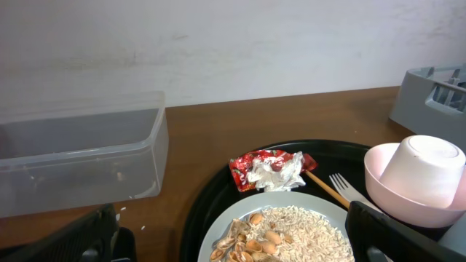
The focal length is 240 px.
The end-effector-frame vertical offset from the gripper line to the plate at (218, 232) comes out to 6.2 inches down.
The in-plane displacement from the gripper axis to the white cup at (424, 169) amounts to 8.3 inches to the right and 3.1 inches down.
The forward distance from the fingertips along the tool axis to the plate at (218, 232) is 5.0 inches.
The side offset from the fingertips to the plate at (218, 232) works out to 0.7 inches to the left.
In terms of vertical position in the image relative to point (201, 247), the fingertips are further up.
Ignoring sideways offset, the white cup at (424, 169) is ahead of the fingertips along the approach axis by 5.6 inches.
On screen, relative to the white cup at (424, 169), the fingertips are lower.
